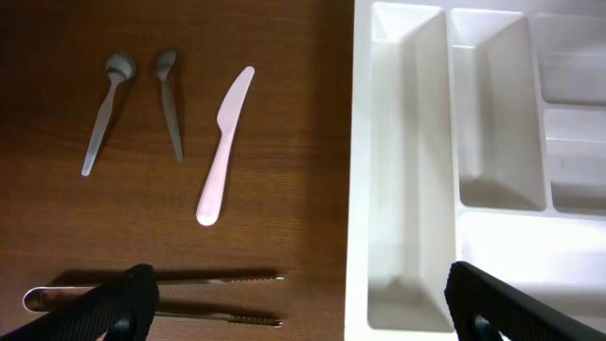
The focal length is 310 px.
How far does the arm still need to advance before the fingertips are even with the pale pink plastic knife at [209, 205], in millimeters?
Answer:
around 183 mm
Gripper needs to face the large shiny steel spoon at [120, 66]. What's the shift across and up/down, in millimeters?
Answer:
194 mm left, 30 mm up
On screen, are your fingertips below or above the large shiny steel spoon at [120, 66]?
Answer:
below
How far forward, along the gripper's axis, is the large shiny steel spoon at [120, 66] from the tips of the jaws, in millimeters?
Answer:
around 268 mm
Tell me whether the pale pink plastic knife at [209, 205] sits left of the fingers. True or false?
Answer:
true
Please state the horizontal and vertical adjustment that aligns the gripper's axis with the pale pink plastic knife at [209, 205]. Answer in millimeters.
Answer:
90 mm left, 88 mm down
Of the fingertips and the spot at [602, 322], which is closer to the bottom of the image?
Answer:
the spot at [602, 322]
